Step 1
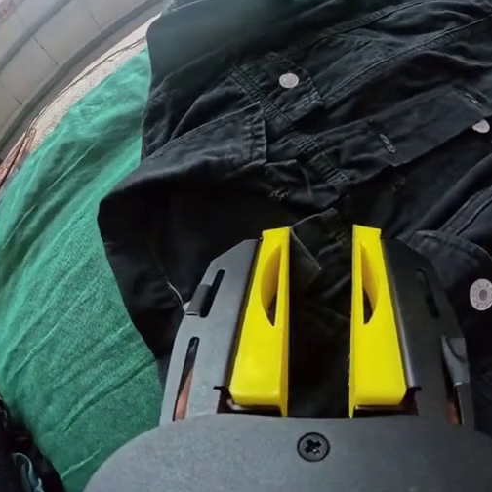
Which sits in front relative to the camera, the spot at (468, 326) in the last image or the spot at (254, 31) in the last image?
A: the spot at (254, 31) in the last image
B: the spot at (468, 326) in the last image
B
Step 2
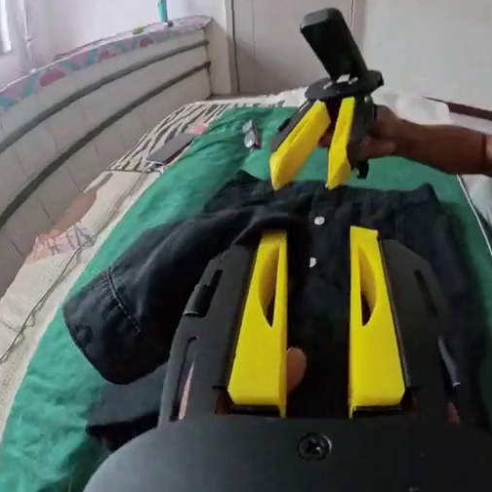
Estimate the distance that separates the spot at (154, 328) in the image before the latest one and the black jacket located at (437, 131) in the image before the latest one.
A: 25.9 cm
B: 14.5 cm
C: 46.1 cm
A
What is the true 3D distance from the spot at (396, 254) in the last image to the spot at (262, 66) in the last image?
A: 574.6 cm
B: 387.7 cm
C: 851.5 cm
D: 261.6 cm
D
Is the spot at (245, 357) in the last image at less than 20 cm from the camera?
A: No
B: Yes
B
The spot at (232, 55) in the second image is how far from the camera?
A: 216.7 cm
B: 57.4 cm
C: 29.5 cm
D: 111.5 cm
A
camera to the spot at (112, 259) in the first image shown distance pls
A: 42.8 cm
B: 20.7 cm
B
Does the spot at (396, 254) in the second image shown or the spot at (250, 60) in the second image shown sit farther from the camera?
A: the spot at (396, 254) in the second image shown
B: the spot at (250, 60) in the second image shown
B
